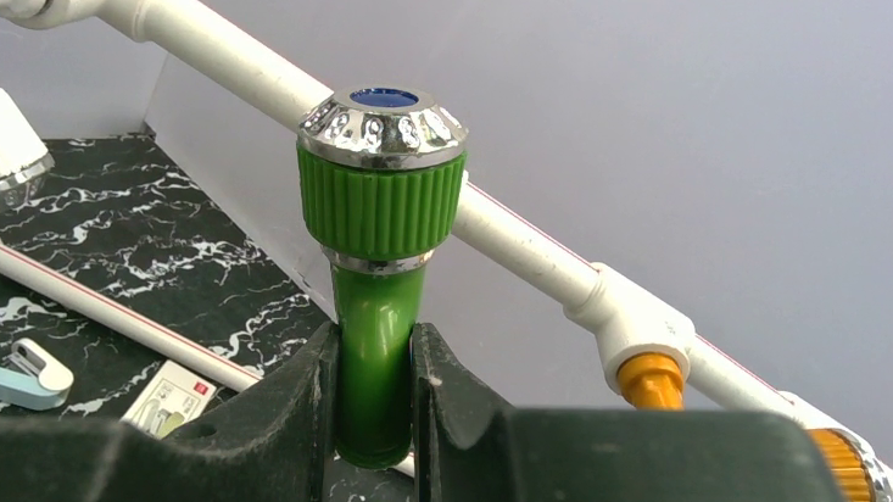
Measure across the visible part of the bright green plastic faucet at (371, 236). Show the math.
True span ≈ 9.0 cm
Edge pixels: (346, 459), (388, 87)
Span in the image = √((388 − 346)² + (459 − 87)²) = 374 px
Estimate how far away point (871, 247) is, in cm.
50.8
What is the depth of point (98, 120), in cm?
81.5
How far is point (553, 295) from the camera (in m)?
0.265
